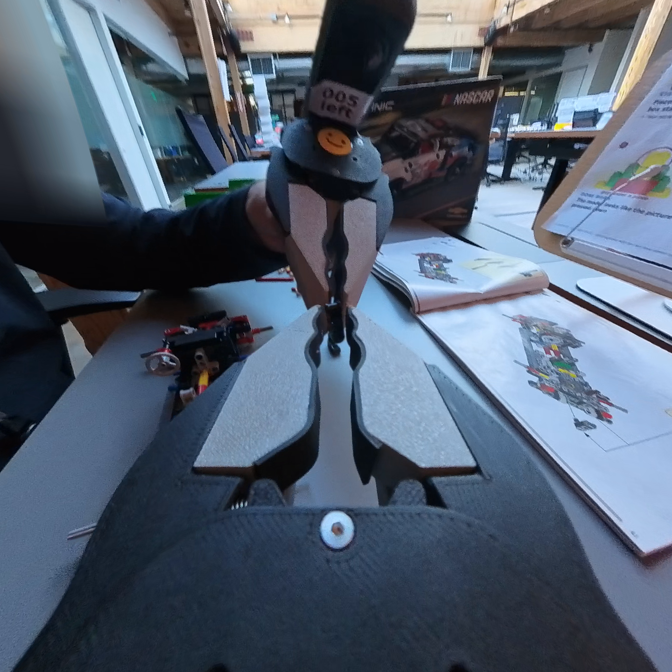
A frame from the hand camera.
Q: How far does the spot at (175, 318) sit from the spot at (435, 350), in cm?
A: 33.0 cm
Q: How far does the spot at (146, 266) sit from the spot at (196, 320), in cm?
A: 13.0 cm
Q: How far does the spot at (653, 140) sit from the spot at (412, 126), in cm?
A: 45.8 cm
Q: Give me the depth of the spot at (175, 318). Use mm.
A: 374 mm
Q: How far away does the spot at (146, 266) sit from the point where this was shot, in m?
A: 0.364 m
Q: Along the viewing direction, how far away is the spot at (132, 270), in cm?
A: 36.9 cm
